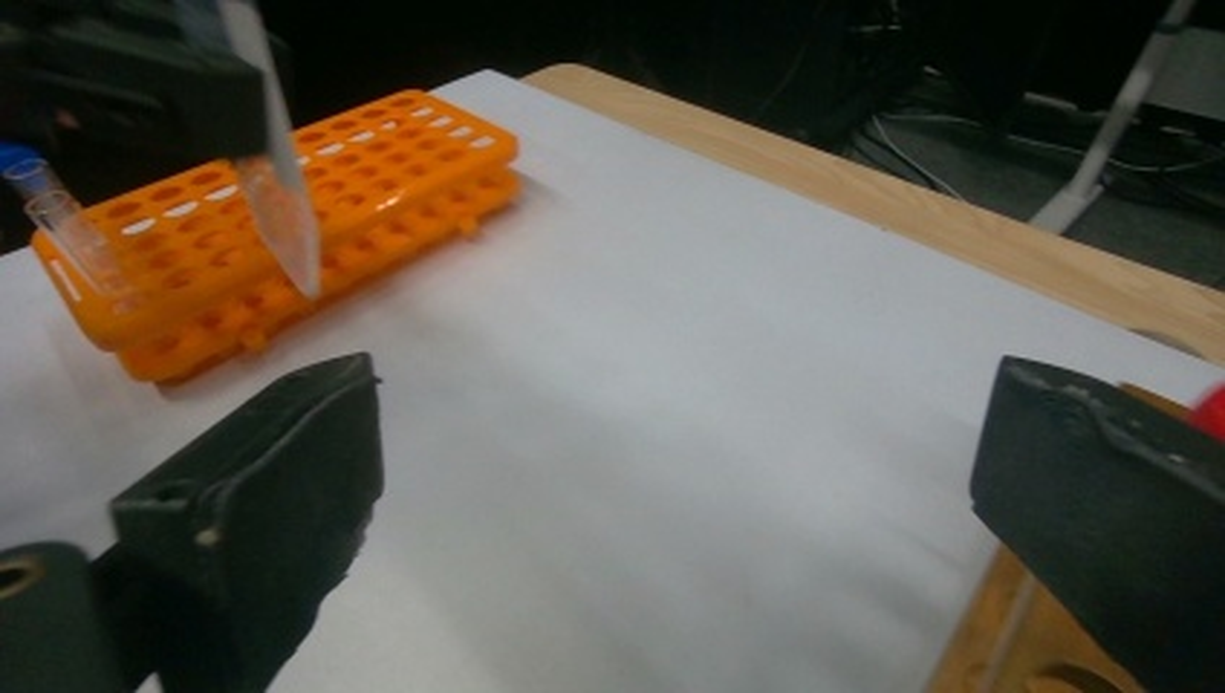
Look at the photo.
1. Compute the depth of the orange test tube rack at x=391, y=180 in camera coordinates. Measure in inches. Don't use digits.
Fourteen inches
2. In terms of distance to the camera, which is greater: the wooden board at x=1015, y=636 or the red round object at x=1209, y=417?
The wooden board
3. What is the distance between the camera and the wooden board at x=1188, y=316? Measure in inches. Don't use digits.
Fourteen inches
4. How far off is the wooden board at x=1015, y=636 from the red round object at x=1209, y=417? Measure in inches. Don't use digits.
Four inches
